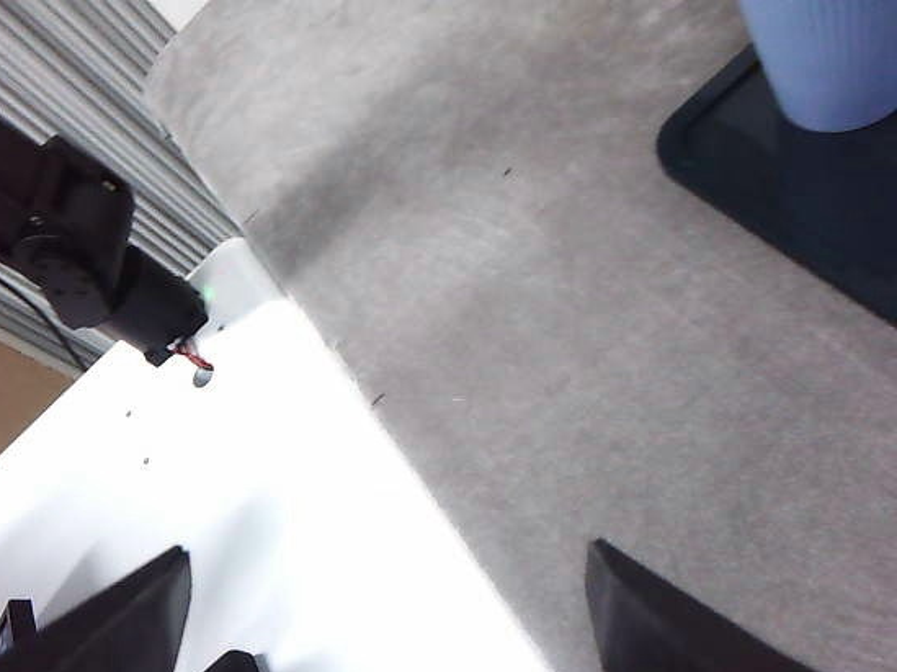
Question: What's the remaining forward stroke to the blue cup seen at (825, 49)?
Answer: Estimated 8.4 inches.

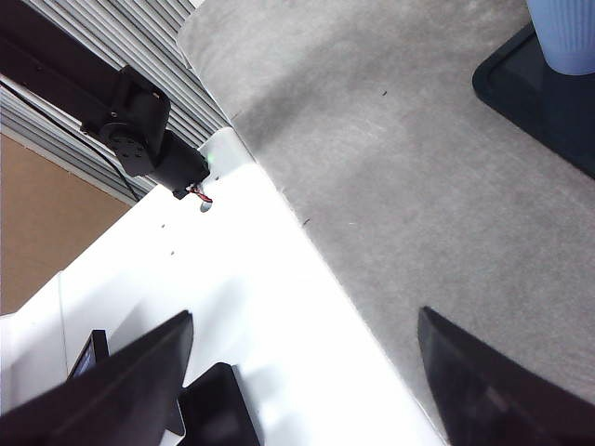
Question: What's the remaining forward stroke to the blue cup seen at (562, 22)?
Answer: Estimated 8.2 inches.

